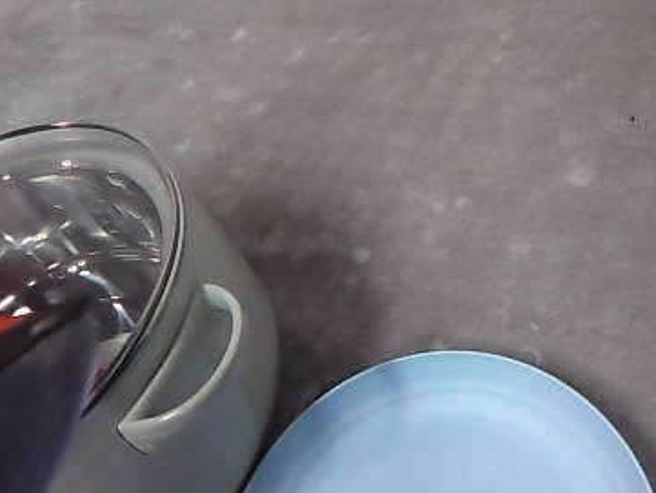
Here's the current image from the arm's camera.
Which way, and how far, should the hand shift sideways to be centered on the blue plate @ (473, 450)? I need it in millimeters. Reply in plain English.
The sideways correction needed to align the end effector with the blue plate @ (473, 450) is 44 millimetres right.
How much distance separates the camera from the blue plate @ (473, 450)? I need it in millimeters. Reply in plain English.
The blue plate @ (473, 450) is at a depth of 408 millimetres.
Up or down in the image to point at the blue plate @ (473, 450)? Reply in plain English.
In the camera picture, the jaws need to travel toward the blue plate @ (473, 450) by going down.
